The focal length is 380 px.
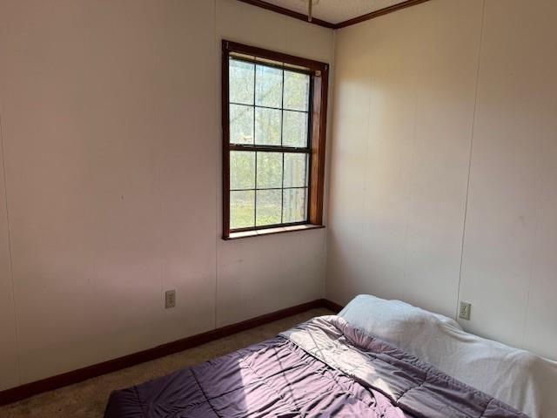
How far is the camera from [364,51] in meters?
3.00

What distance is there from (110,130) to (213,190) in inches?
30.8

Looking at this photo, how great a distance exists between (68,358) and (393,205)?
2.41m

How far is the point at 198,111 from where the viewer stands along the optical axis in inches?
101

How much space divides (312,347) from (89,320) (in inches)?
53.7

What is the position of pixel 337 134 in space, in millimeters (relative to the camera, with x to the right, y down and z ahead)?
(511, -648, 3270)

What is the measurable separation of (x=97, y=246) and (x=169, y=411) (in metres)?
1.08

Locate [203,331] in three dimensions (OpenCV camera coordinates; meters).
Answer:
(-0.56, 0.90, 2.77)

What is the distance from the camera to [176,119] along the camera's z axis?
2469 millimetres

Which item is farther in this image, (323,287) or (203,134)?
(323,287)

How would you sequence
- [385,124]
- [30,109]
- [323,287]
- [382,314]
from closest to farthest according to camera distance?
1. [30,109]
2. [382,314]
3. [385,124]
4. [323,287]

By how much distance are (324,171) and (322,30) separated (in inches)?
46.2

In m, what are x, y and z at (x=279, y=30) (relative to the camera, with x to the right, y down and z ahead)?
(0.01, -1.37, 2.87)

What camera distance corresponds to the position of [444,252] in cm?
259

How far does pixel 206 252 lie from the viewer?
2.72 meters

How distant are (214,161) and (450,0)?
6.17ft

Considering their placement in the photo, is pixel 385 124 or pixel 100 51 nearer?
pixel 100 51

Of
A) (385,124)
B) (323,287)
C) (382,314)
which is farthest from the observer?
(323,287)

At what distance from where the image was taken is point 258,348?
2209 millimetres

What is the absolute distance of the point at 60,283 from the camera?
7.12ft

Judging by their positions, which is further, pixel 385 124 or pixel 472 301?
pixel 385 124

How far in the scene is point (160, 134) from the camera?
2.41m

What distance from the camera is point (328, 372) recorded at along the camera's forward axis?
201 cm
